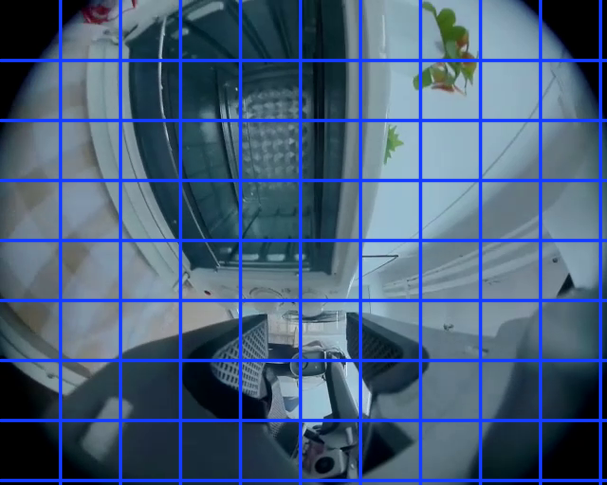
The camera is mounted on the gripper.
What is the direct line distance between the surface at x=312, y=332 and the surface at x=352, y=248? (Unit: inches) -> 125.4 inches.
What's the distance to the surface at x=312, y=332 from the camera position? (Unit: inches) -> 107.3 inches.
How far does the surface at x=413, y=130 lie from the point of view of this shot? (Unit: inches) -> 17.3 inches.
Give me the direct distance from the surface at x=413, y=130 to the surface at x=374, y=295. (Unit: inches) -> 128.6 inches.
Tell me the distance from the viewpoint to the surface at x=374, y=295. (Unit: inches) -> 118.4 inches.
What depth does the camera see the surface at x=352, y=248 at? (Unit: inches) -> 5.4 inches.
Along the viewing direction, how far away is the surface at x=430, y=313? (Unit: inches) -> 85.1 inches.
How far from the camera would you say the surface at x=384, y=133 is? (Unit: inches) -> 2.9 inches.
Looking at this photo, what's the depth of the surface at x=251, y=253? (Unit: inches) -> 8.2 inches.
